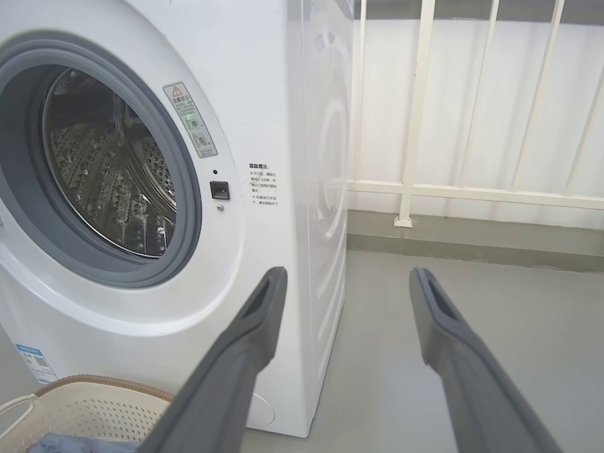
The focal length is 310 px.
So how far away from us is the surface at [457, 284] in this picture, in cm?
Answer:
96
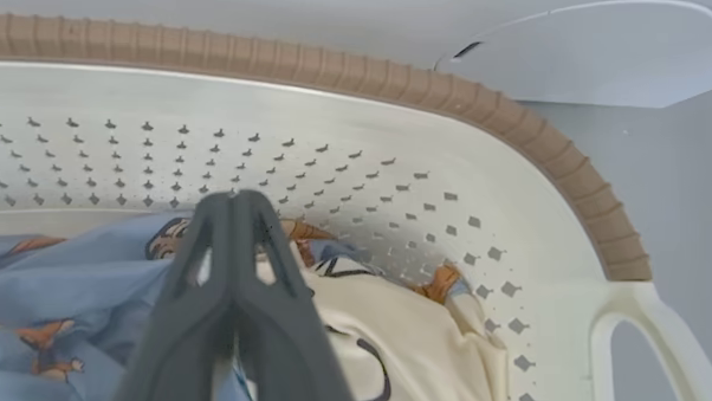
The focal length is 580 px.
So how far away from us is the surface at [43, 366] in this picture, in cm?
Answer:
19
